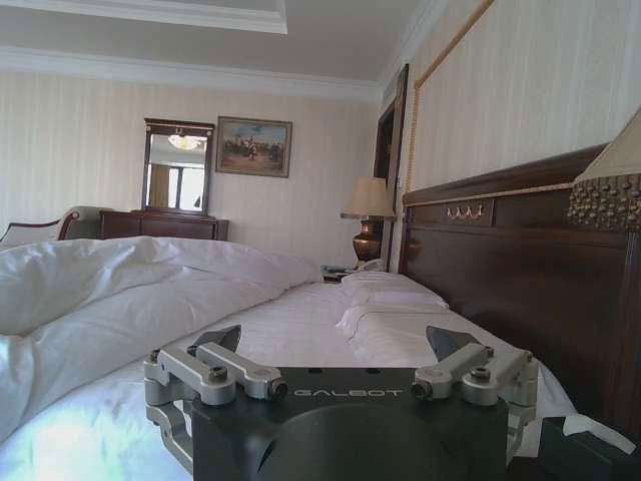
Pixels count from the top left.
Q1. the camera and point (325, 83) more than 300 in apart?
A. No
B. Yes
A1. A. No

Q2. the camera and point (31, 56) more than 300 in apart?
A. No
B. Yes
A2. A. No

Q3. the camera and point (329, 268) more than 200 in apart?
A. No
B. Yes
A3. A. No

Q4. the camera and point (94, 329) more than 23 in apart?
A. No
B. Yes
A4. B. Yes

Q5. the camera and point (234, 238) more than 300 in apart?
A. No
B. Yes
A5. A. No

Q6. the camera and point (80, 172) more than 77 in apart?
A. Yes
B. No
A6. A. Yes

